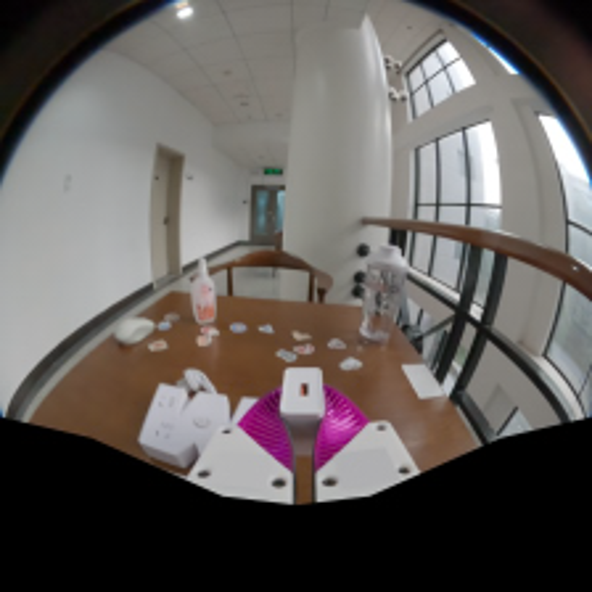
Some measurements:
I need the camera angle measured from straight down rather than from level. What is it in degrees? 71 deg
